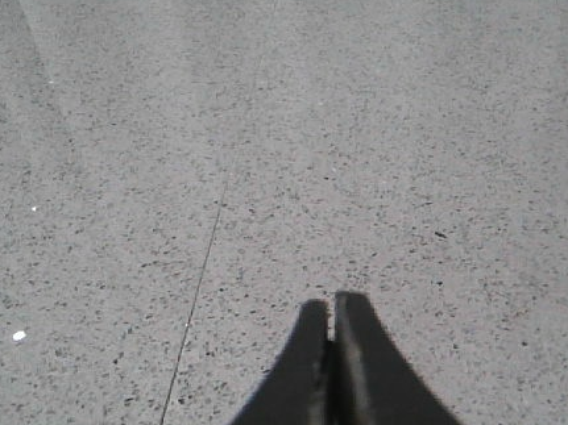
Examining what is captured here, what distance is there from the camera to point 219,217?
1.208ft

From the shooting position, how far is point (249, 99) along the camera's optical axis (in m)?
0.457

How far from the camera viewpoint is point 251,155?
1.337 ft

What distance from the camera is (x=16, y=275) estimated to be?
351mm

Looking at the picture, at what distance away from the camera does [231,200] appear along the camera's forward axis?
37.9cm

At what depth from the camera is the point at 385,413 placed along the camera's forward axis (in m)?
0.078

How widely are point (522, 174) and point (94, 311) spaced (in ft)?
0.805

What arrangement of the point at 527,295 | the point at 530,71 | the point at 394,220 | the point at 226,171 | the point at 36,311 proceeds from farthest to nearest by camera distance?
the point at 530,71, the point at 226,171, the point at 394,220, the point at 36,311, the point at 527,295

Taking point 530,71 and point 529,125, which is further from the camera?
point 530,71

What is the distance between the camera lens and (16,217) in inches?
15.13

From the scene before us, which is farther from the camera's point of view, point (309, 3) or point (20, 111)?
point (309, 3)

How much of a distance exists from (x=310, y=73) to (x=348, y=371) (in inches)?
16.06

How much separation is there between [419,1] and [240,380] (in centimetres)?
38.9

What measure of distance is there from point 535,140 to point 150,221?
23.7 centimetres

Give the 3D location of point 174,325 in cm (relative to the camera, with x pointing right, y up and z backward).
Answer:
(-5.1, -5.3, -31.6)

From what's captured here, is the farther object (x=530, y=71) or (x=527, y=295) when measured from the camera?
(x=530, y=71)

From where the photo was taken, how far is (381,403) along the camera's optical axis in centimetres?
8.0

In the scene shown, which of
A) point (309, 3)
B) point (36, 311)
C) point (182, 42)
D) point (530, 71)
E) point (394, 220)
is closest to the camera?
point (36, 311)

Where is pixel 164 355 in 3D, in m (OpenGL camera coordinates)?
(-0.054, -0.065, -0.304)

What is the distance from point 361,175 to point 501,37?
0.656ft

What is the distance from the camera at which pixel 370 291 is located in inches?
12.56

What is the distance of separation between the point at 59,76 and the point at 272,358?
1.022 ft

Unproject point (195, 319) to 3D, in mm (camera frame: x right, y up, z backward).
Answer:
(-42, -51, -318)
